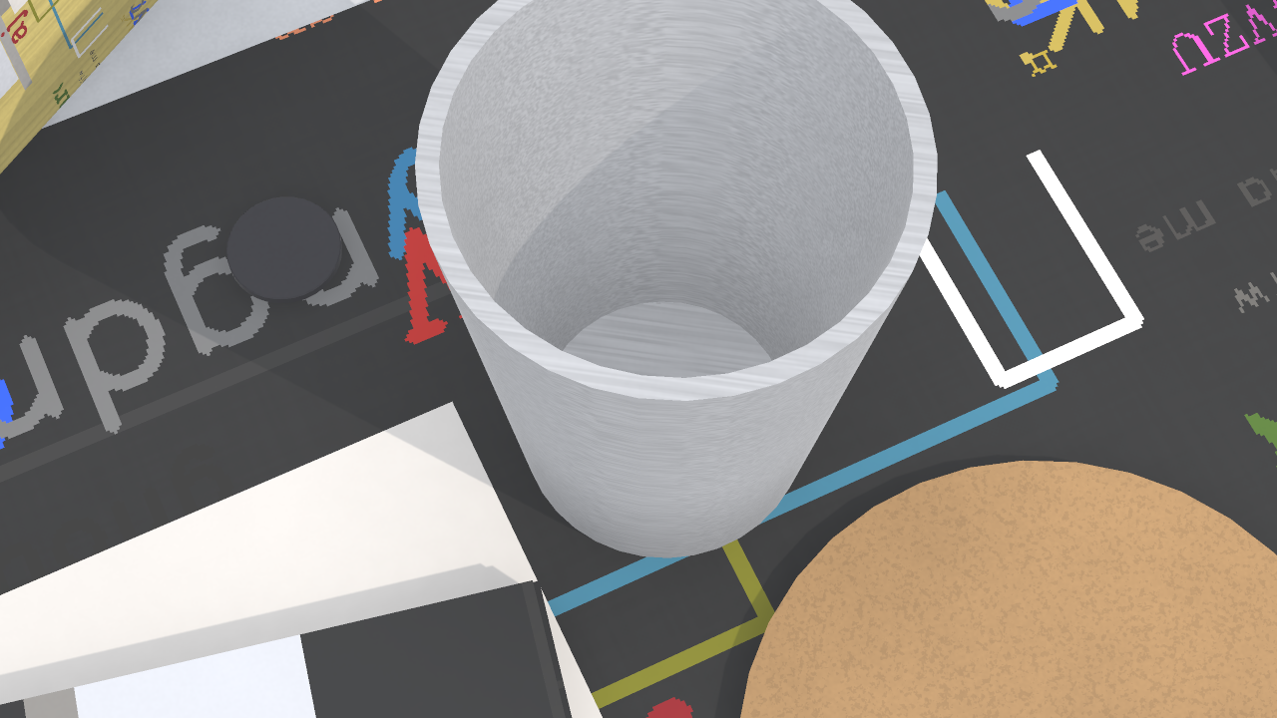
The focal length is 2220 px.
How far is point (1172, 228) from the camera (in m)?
0.377
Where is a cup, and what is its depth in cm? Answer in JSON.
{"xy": [673, 241], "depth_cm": 35.1}
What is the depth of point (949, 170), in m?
0.381
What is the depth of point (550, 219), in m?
0.332
